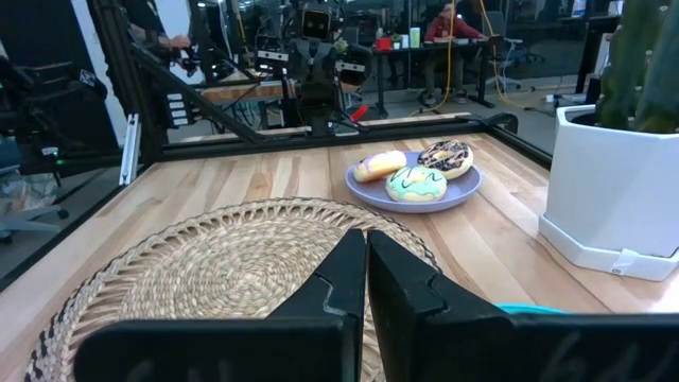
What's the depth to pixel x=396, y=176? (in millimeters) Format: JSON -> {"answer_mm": 484}
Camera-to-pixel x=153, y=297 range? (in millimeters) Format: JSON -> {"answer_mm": 339}
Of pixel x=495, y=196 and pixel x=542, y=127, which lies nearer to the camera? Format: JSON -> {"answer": "pixel x=495, y=196"}
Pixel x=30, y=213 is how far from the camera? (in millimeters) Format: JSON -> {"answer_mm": 2342}
